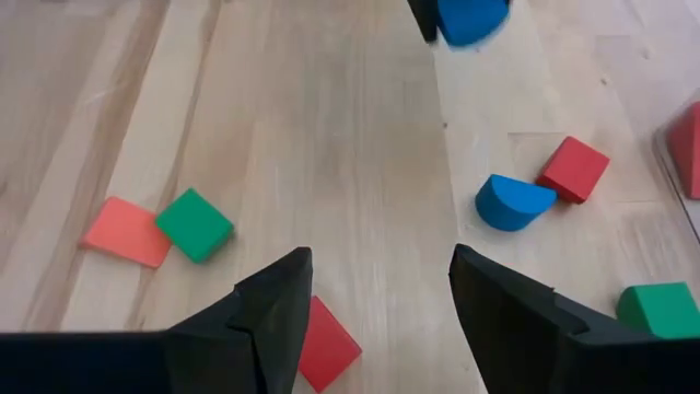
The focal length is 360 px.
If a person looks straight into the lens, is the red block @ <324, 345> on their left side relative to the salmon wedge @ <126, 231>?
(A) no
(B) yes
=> (B)
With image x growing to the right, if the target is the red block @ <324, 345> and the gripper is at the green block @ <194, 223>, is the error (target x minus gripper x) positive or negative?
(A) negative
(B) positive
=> (B)
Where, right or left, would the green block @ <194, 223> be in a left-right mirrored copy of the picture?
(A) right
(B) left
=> (A)
